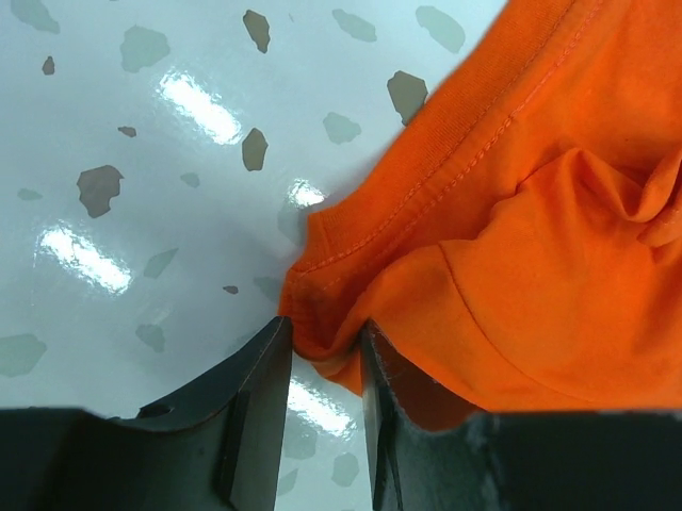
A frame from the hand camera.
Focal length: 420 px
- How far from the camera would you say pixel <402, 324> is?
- About 15.3 centimetres.
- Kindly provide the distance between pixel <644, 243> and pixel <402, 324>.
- About 11.6 centimetres.
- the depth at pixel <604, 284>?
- About 18.0 centimetres.
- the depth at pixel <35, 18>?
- About 11.8 centimetres.
